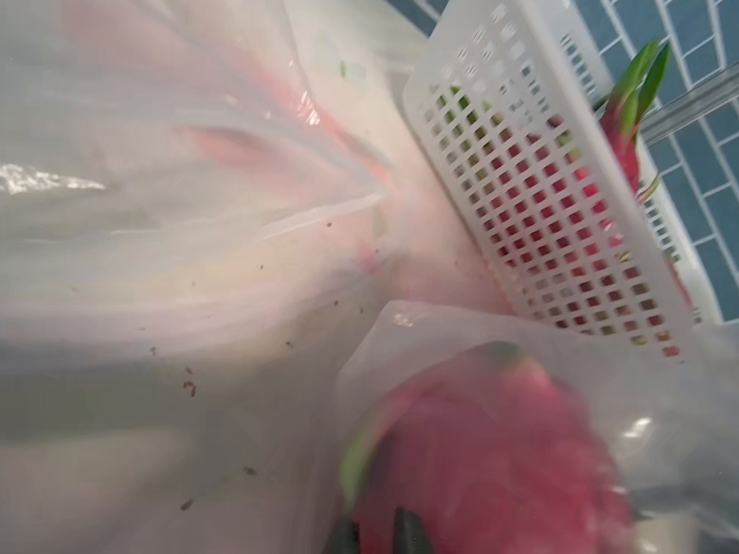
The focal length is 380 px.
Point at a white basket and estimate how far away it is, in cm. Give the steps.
Position in the image: (511, 75)
Opposite edges: (461, 215), (604, 136)
Span in pixels = √((604 − 461)² + (215 − 136)²) = 163 px
Real span ≈ 10.3 cm
Distance from the camera = focal length × real span / span in pixels = 380 × 10.3 / 163 = 24.0 cm
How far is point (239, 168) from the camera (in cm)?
16.7
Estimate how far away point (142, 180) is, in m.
0.136
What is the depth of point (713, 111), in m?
0.591
